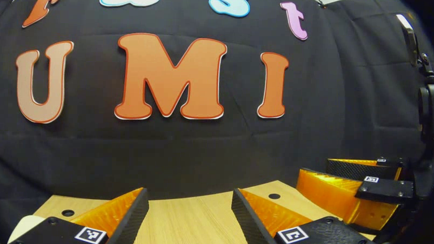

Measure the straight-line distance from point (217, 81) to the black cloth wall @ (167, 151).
0.317m
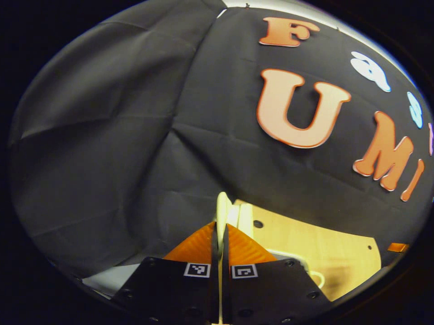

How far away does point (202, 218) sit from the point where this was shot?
0.724m
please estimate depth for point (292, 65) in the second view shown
0.347m
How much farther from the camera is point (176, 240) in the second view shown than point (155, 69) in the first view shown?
0.287m
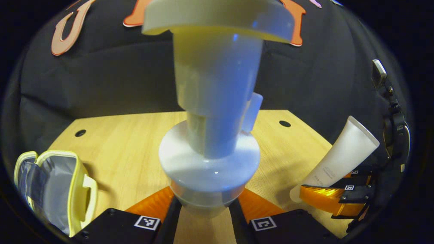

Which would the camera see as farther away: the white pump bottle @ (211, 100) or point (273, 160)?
point (273, 160)
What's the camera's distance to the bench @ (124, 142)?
0.352m
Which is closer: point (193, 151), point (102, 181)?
point (193, 151)
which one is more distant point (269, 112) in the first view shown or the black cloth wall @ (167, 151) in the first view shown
point (269, 112) in the first view shown
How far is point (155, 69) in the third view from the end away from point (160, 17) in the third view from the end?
0.211m
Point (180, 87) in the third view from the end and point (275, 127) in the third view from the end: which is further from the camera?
point (275, 127) in the third view from the end
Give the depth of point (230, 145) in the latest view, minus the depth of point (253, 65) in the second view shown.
-0.340m
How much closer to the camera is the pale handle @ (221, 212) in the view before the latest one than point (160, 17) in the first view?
0.310m
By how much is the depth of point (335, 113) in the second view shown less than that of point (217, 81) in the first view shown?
0.223m
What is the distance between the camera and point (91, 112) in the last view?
0.408m
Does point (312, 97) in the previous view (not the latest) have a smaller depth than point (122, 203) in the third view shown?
no
